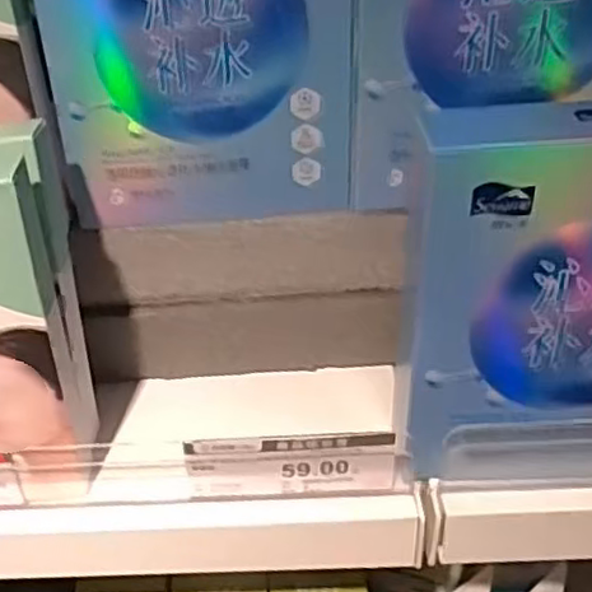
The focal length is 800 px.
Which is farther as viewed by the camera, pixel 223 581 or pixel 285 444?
pixel 223 581

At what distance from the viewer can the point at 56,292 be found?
14.17 inches

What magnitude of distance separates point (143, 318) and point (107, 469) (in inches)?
3.38

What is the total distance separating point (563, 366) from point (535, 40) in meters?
0.146

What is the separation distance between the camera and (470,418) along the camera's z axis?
1.231 ft

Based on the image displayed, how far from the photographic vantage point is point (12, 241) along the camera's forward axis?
0.312 meters

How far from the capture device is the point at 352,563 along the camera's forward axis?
422 millimetres

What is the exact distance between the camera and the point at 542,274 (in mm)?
335

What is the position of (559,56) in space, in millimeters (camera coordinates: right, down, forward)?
(117, -107, 378)

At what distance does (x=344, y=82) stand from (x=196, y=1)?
7.8 centimetres

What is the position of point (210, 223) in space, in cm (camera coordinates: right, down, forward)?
(-4.6, -3.8, 42.0)

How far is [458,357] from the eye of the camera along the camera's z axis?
14.10 inches

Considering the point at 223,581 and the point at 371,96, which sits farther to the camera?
the point at 223,581

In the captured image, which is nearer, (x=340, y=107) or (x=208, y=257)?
(x=340, y=107)

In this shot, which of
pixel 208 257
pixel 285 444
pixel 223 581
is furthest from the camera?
pixel 223 581

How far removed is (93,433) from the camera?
1.399 feet

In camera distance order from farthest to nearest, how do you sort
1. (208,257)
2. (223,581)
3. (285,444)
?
(223,581)
(208,257)
(285,444)

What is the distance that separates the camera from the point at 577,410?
37.5 centimetres

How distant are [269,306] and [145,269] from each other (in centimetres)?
7.3

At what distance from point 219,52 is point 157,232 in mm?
99

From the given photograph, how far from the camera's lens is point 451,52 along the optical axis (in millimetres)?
374

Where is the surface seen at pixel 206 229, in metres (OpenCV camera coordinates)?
(-0.048, -0.035, 0.422)

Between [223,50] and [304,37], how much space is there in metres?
0.038
